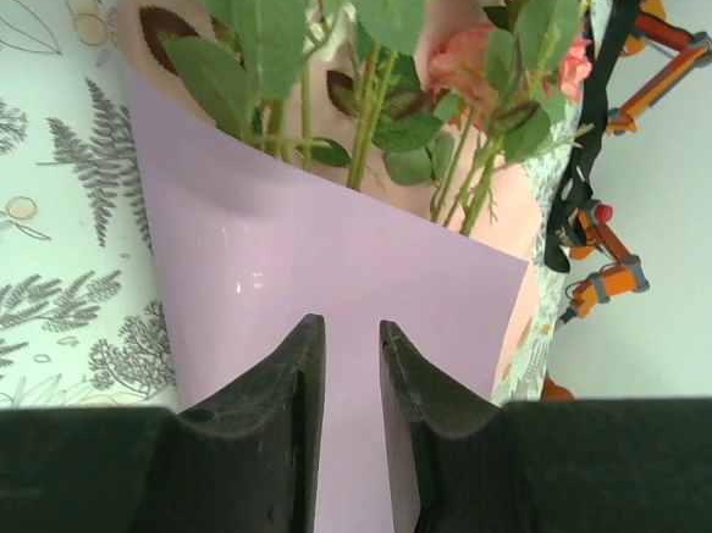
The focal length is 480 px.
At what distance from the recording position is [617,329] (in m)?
0.708

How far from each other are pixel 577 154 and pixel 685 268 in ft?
0.769

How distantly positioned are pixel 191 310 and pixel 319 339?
0.094 m

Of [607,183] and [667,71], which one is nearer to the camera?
[667,71]

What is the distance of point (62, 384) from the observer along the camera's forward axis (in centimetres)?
18.6

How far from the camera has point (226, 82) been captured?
0.165 meters

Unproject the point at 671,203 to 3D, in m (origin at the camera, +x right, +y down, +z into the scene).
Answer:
(0.413, -0.083, 0.629)

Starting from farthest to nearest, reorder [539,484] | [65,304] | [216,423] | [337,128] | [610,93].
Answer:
[610,93], [337,128], [65,304], [216,423], [539,484]

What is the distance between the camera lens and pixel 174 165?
0.180m

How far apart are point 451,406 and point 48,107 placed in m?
0.164

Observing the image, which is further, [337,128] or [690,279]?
[690,279]

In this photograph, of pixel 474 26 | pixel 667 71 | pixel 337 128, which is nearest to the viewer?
pixel 337 128

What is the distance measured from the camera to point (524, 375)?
64.2cm

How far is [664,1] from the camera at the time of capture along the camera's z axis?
58.6 cm

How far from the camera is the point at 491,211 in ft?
1.409

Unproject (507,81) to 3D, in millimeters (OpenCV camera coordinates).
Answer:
(89, -110, 282)

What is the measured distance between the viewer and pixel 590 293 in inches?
28.39

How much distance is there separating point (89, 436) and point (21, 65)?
0.167 meters

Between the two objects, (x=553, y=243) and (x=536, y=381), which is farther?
(x=536, y=381)

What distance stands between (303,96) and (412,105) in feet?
0.214

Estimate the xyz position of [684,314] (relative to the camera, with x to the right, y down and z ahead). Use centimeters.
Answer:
(44.3, 6.4, 64.7)

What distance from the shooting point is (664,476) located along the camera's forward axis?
1.21 inches

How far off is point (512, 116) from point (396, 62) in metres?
0.079
